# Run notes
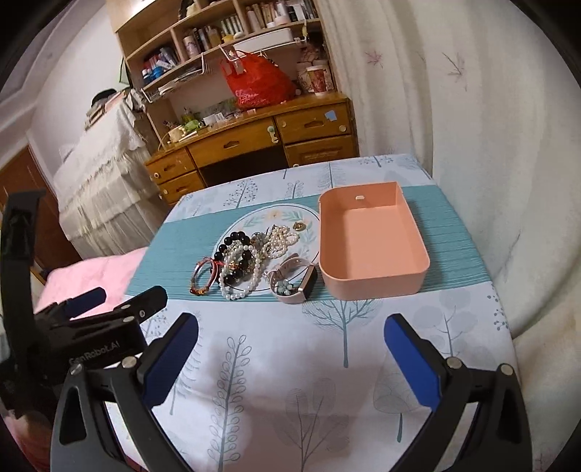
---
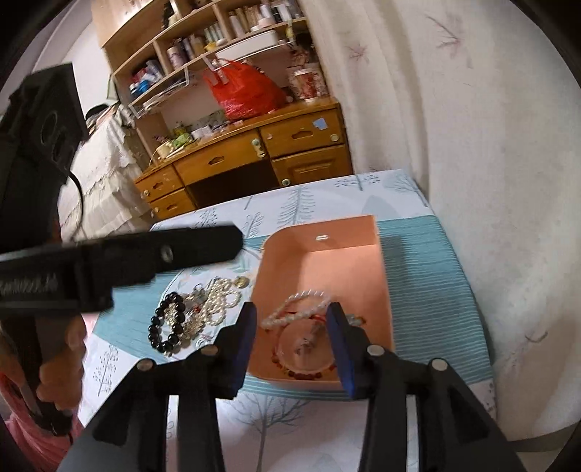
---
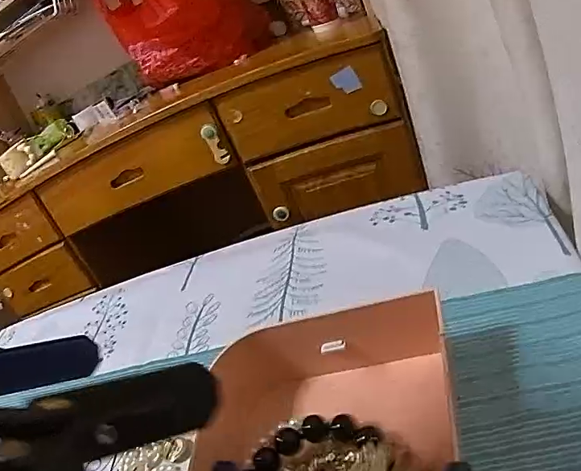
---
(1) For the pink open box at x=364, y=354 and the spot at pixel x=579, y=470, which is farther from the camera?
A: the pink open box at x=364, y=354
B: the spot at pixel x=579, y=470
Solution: A
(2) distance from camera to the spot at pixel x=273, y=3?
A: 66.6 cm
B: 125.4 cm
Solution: B
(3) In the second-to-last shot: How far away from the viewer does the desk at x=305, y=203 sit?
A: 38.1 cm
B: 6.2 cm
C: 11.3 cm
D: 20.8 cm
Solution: A
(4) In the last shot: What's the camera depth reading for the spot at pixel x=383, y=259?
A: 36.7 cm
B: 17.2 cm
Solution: A
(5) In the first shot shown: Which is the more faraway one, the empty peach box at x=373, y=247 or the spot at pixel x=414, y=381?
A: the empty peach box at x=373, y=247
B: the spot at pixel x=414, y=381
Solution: A
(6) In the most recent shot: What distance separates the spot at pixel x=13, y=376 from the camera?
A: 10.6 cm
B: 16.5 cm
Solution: B
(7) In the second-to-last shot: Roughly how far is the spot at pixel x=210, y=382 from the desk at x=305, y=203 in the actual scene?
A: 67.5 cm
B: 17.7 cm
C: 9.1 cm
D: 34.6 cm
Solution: D
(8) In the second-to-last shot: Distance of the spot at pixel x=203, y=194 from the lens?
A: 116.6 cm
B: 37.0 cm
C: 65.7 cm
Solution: A
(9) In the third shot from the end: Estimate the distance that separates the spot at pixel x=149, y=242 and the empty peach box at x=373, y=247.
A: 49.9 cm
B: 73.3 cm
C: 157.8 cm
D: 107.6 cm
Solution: C
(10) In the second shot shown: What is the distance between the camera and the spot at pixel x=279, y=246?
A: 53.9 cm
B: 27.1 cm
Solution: B
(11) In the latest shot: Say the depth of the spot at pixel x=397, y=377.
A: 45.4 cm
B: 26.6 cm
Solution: B
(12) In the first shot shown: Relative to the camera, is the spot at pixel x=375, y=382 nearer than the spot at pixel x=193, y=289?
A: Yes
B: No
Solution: A
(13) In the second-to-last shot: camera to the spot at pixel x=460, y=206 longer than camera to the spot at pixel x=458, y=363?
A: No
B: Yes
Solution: B
